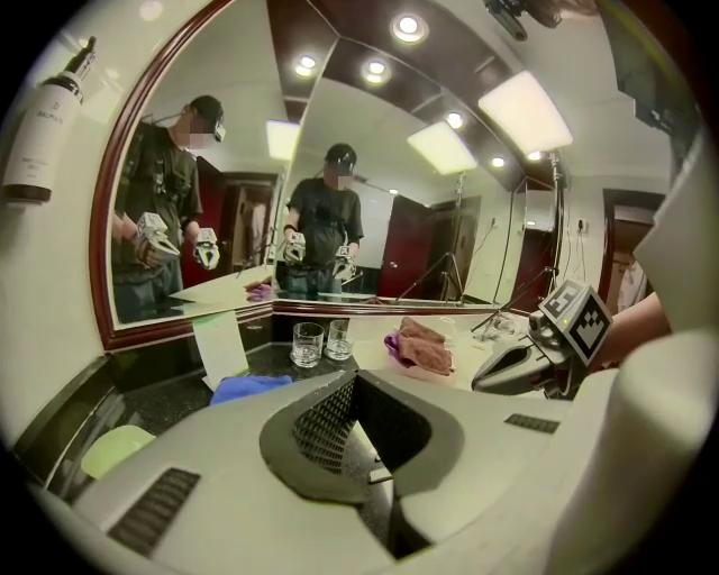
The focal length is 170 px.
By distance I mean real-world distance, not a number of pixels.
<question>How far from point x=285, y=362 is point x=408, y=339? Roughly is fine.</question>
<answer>Looks like 32 centimetres.</answer>
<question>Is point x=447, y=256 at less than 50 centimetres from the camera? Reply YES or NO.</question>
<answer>NO</answer>
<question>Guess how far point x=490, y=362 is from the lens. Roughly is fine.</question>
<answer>Point x=490, y=362 sits about 20 centimetres away.</answer>
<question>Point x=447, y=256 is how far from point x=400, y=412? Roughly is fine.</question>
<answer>About 120 centimetres.</answer>
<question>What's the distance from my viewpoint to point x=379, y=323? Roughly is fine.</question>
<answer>Around 57 centimetres.</answer>
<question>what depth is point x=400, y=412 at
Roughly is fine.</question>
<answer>It's 6 centimetres away.</answer>
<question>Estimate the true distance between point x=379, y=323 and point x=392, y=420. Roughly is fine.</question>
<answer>Around 52 centimetres, point to point.</answer>
